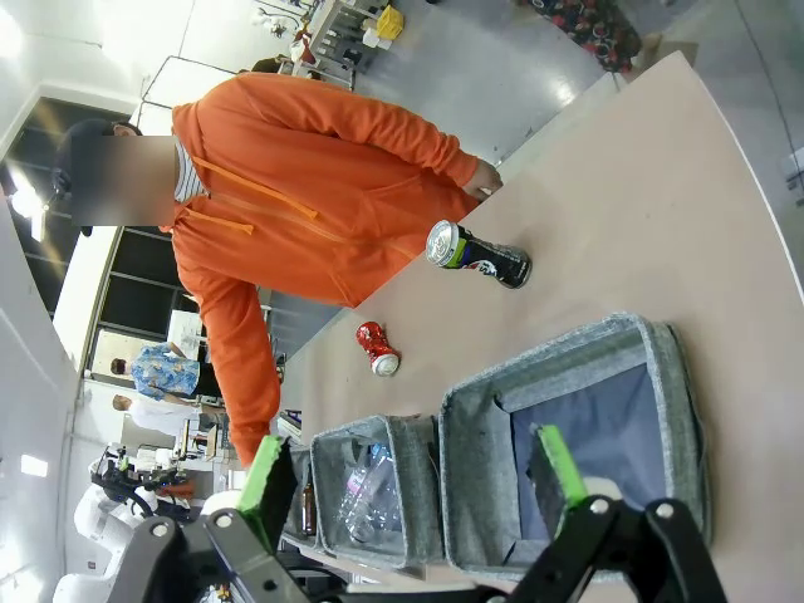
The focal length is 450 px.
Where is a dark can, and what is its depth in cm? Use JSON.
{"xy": [478, 256], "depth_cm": 54.1}
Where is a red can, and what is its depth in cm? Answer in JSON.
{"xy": [376, 348], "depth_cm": 84.2}
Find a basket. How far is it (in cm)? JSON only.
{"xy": [660, 377], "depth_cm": 30.2}
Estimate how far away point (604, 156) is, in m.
0.49
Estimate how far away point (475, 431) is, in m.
0.55
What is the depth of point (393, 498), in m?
0.73
